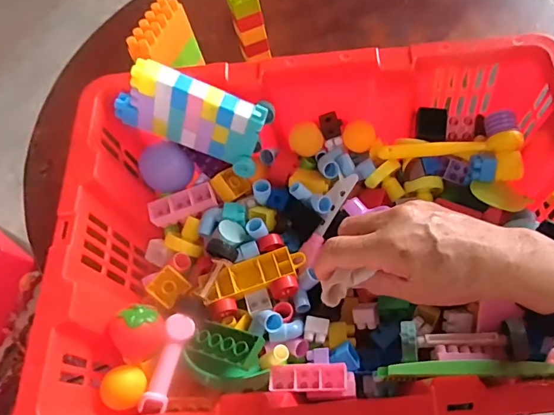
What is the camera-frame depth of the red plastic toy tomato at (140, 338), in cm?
38.3
